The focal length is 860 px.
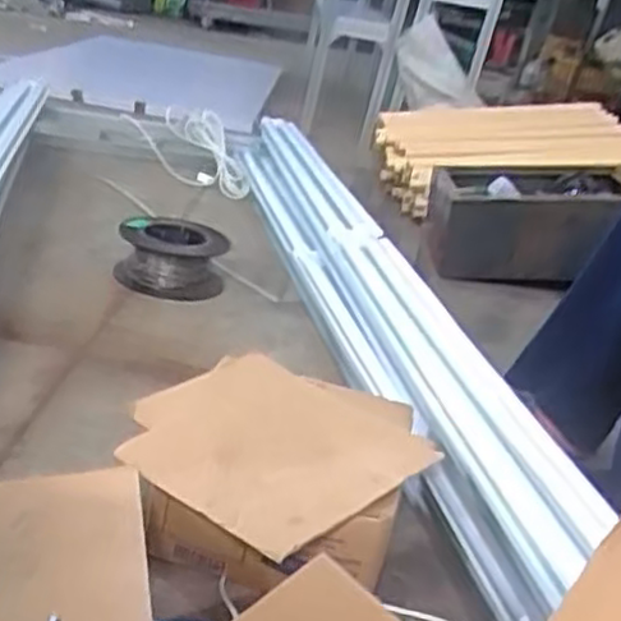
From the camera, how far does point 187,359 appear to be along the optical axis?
1.564 meters

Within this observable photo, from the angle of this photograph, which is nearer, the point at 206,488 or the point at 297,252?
the point at 206,488

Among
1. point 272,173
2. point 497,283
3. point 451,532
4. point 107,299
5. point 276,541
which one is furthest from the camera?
point 272,173

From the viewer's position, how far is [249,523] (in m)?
0.863

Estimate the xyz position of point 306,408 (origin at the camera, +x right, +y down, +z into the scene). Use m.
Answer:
(-0.007, 0.126, 1.124)

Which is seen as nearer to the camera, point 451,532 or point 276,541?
point 276,541

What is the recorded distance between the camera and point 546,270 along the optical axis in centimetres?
230.7

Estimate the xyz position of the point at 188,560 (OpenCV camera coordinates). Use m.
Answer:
(-0.138, 0.286, 0.962)

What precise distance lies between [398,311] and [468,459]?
46.0 centimetres

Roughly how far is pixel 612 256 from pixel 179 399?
0.754m

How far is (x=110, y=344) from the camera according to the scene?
1.601m

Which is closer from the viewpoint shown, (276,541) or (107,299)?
(276,541)

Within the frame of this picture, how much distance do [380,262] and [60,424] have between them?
73.1 centimetres

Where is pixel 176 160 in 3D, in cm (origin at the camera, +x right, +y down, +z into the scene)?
(-44.2, -48.1, 290.4)

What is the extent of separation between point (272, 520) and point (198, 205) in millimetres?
1789

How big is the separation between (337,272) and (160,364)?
436 millimetres

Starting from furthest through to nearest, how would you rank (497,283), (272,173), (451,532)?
(272,173)
(497,283)
(451,532)

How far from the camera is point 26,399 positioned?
1.245m

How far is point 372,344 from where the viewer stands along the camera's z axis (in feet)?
5.057

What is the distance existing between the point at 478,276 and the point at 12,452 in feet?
5.072

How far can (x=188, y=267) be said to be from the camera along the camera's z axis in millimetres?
1810

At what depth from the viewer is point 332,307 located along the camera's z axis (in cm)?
175.9

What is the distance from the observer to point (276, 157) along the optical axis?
8.719 ft
